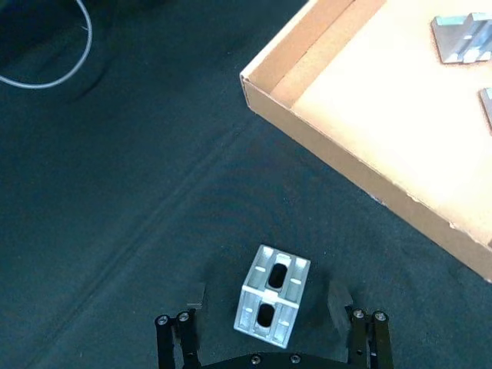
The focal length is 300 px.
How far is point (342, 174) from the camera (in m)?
0.212
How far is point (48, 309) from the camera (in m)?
0.210
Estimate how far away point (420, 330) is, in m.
0.180
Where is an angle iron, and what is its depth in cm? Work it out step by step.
Pixel: (273, 302)
Opposite edges: (257, 338), (285, 252)
Size in the image = sqrt((285 - 257)^2 + (338 - 252)^2) = 90 px
True size: about 5.4 cm
Depth = focal length * true size / size in the image = 300 * 5.4 / 90 = 18.0 cm
